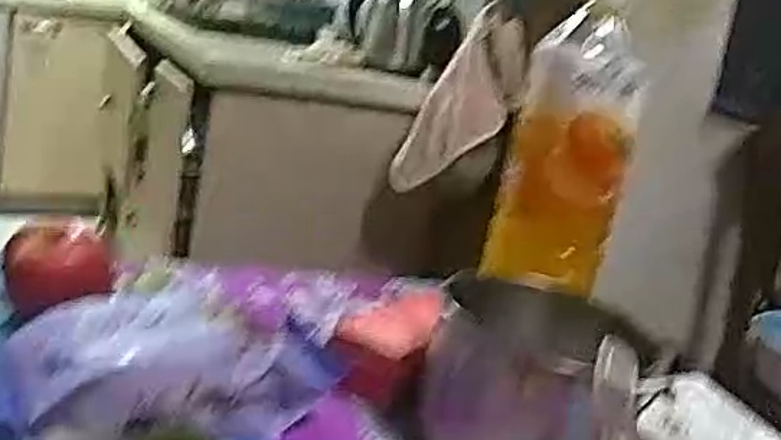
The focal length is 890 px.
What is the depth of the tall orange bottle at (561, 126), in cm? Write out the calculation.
Physical span ~ 8.5 cm
Edges: (519, 115), (631, 144)
Span in pixels = sqrt((631 - 519)**2 + (144 - 115)**2) = 116 px
Distance from the camera = focal length * physical span / span in pixels = 890 * 8.5 / 116 = 65.2 cm
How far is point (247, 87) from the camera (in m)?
1.629
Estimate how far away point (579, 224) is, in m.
0.629
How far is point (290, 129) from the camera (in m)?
1.680
